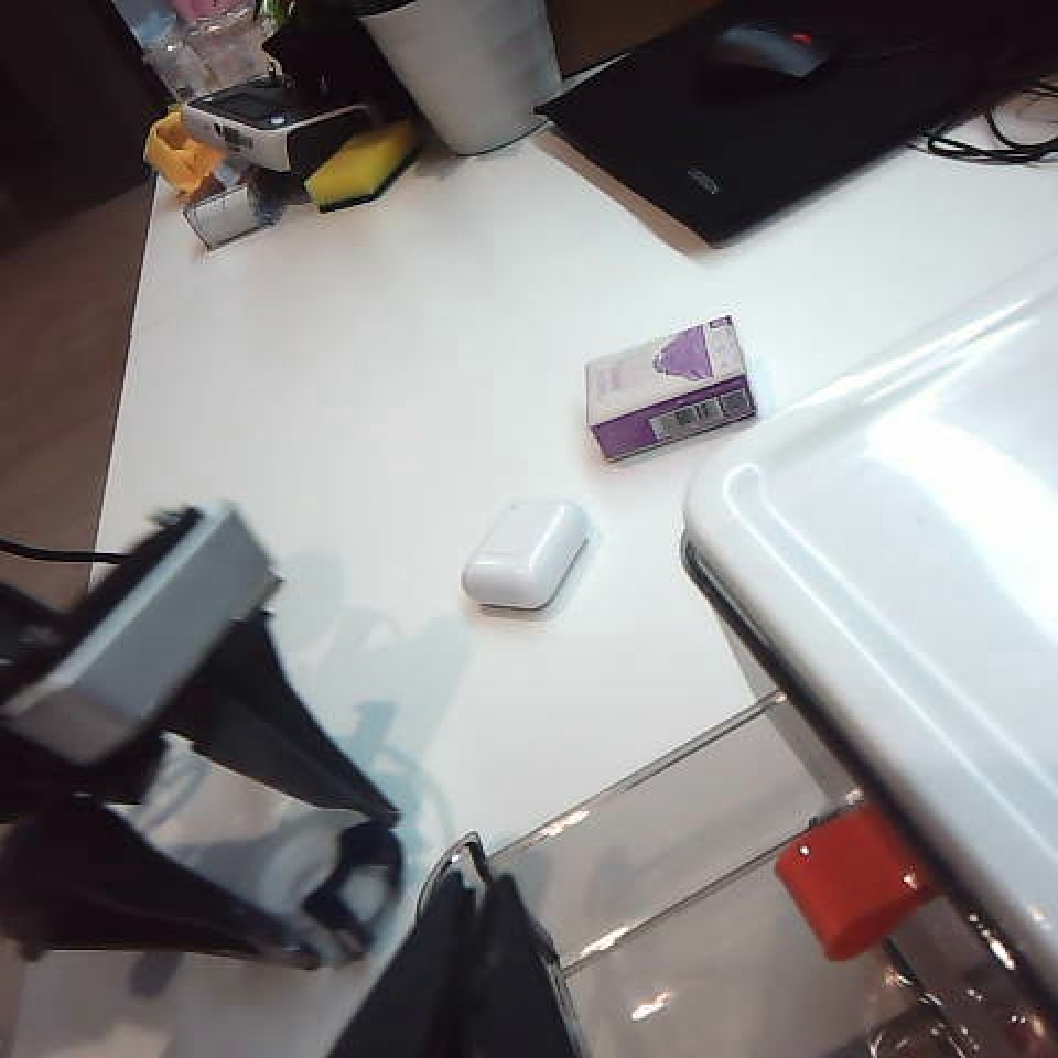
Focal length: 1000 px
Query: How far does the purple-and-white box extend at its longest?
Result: 7.4 centimeters
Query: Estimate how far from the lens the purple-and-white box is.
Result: 44.9 centimeters
